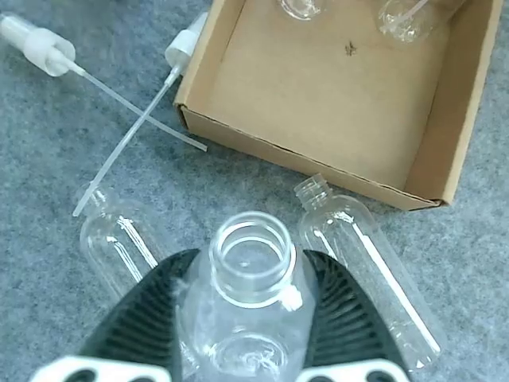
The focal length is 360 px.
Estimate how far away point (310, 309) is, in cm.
10.5
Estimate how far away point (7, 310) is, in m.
0.201
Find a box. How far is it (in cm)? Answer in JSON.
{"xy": [319, 103], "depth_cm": 23.4}
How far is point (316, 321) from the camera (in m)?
0.093
